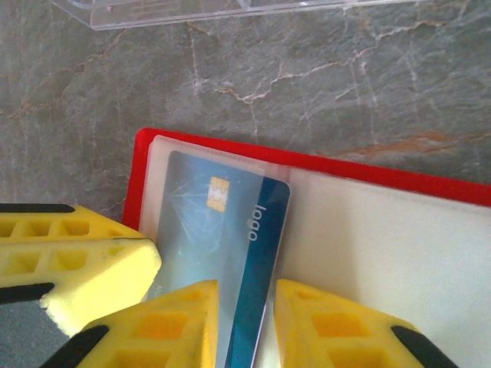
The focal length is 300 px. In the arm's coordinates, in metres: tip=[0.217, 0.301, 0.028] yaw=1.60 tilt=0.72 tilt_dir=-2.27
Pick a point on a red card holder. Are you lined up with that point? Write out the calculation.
Red card holder: pixel (345, 170)
Where the gripper would land if it went straight down: (259, 288)
Error right in the image ~ 0.026 m
Error up in the image ~ 0.038 m
Image right, in the arm's axes = (cos(yaw), sin(yaw)) = (cos(1.60), sin(1.60)) = (-0.029, 1.000)
Image up, in the arm's axes = (-sin(yaw), cos(yaw)) = (-1.000, -0.029)
Move = error right * image right + error up * image up = 0.026 * (-0.029, 1.000) + 0.038 * (-1.000, -0.029) = (-0.039, 0.025) m
Goal = tip + move = (0.217, 0.301) + (-0.039, 0.025) = (0.178, 0.326) m
Length of the move = sqrt((-0.039)**2 + 0.025**2) = 0.046 m
Lined up (within 0.02 m)? 0.046 >= 0.02, so no
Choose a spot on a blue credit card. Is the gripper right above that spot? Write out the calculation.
Blue credit card: pixel (222, 245)
Where the gripper would land if it went straight down: (259, 288)
Error right in the image ~ -0.015 m
Error up in the image ~ 0.012 m
Image right, in the arm's axes = (cos(yaw), sin(yaw)) = (cos(1.60), sin(1.60)) = (-0.029, 1.000)
Image up, in the arm's axes = (-sin(yaw), cos(yaw)) = (-1.000, -0.029)
Move = error right * image right + error up * image up = -0.015 * (-0.029, 1.000) + 0.012 * (-1.000, -0.029) = (-0.012, -0.015) m
Goal = tip + move = (0.217, 0.301) + (-0.012, -0.015) = (0.205, 0.286) m
Length of the move = sqrt((-0.012)**2 + (-0.015)**2) = 0.019 m
Lined up (within 0.02 m)? 0.019 < 0.02, so yes
